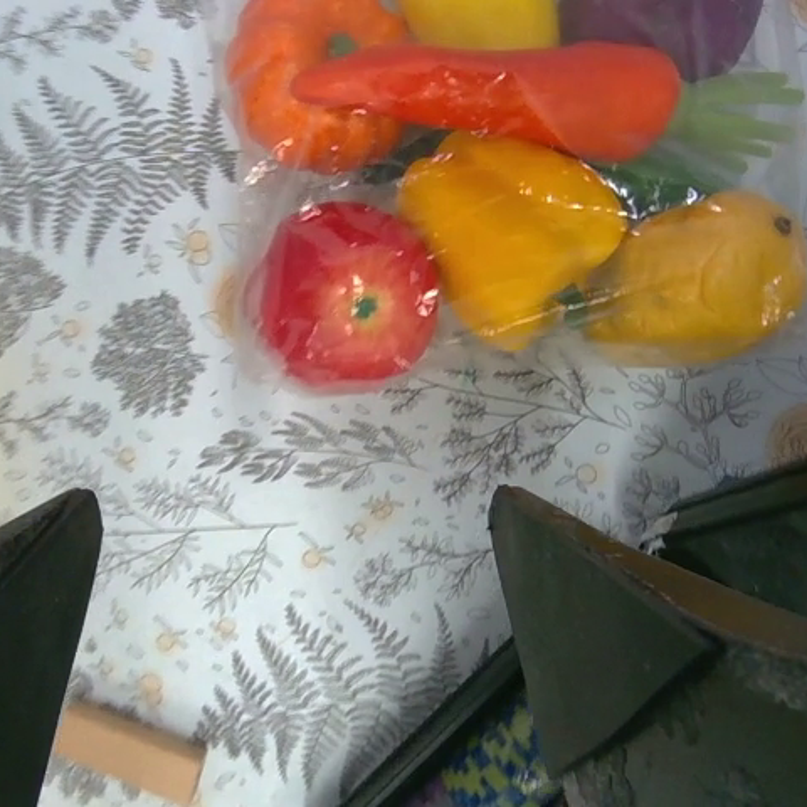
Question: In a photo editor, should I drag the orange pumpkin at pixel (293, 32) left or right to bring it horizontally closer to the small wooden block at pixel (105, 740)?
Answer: Left.

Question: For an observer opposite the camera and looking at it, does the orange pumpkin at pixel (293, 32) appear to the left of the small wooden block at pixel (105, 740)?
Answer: Yes.

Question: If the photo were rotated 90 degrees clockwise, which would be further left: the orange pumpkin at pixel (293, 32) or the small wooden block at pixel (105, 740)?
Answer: The small wooden block.

